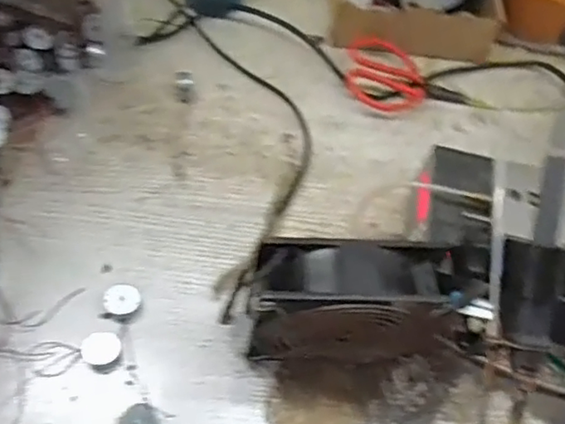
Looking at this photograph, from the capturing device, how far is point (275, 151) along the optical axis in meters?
0.536

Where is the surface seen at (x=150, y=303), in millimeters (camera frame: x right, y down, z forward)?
(-99, 68, 453)

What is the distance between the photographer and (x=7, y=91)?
0.505 metres

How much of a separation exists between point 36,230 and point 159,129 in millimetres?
140

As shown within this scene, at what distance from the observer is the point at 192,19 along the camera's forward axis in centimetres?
58.9

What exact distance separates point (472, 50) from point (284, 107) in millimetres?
206

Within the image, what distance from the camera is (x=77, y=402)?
0.409 metres

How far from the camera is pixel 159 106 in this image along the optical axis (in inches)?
21.45

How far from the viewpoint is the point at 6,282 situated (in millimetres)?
437

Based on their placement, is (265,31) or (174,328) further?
(265,31)

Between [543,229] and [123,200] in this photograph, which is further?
[123,200]

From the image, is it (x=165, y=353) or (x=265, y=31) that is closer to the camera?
(x=165, y=353)

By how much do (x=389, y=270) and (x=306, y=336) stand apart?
0.255 feet

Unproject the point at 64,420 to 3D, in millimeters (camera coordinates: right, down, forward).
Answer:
(-146, 139, 403)

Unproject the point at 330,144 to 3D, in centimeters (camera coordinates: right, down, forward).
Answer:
(4.4, -6.1, 55.3)

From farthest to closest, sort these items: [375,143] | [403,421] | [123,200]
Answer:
1. [375,143]
2. [123,200]
3. [403,421]

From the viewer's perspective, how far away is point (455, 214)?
43.8 cm

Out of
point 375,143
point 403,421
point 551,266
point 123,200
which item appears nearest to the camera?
point 551,266

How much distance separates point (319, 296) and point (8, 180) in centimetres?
27.9

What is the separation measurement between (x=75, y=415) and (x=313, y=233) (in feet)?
0.730

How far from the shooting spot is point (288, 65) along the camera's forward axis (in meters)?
0.581

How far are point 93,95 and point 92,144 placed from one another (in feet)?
0.150

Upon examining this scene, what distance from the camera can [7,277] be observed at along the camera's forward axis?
17.28 inches
